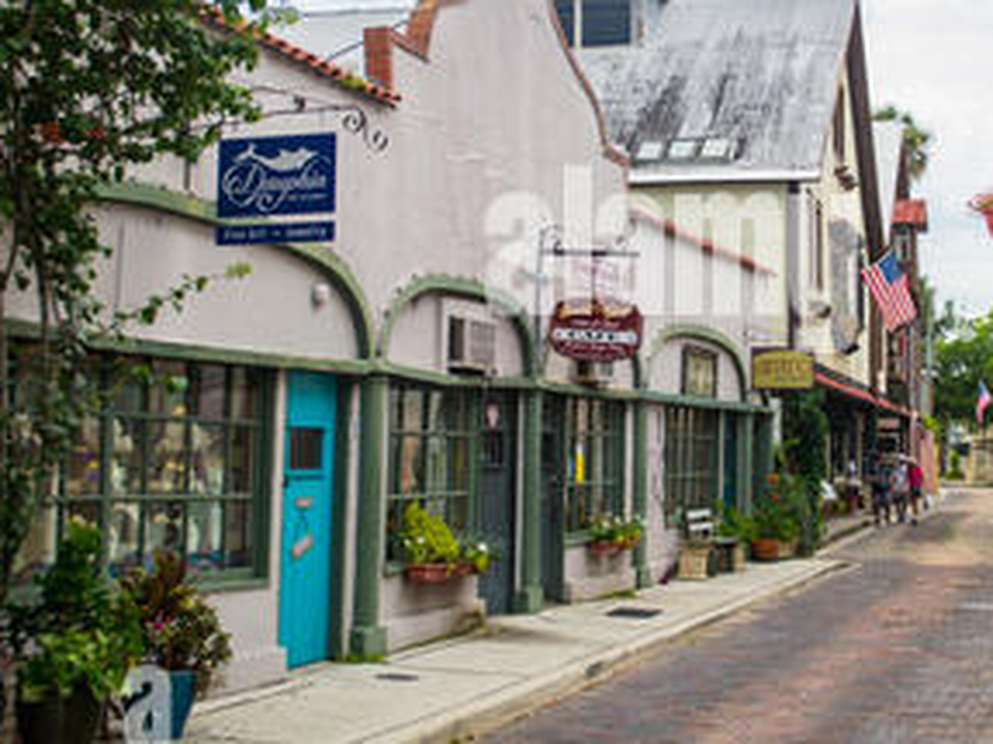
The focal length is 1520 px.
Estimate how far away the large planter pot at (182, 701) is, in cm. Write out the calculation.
Opposite edges: (180, 669), (180, 739)
Real span ≈ 39.9 cm
Span in pixels = 739 - 669 = 70 px
Depth = focal length · real span / span in pixels = 1520 · 39.9 / 70 = 866.4 cm
